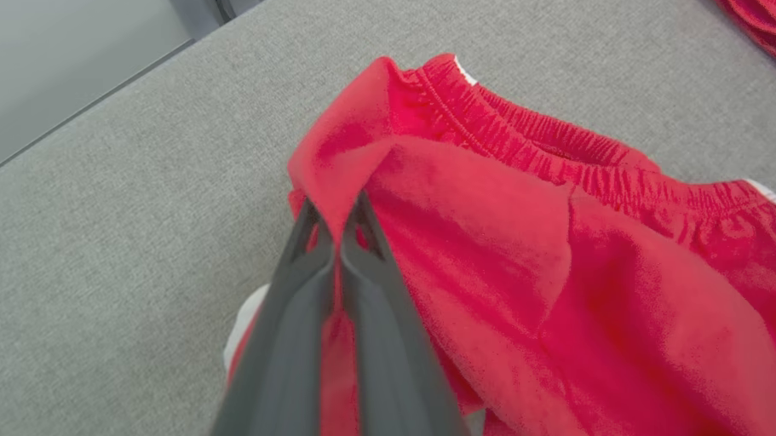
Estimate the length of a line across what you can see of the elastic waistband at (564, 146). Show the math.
Actual size: about 16.1 cm
Edges: (405, 78), (719, 213)
Apparent size = sqrt((719 - 405)^2 + (213 - 78)^2) = 342 px
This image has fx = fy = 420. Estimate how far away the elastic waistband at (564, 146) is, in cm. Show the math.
Depth = focal length * actual size / apparent size = 420 * 16.1 / 342 = 19.8 cm
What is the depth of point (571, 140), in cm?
21.6
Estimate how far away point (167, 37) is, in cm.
56.8
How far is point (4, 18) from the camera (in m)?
0.411
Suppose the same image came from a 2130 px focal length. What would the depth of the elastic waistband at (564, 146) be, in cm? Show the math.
Depth = focal length * actual size / apparent size = 2130 * 16.1 / 342 = 100.3 cm
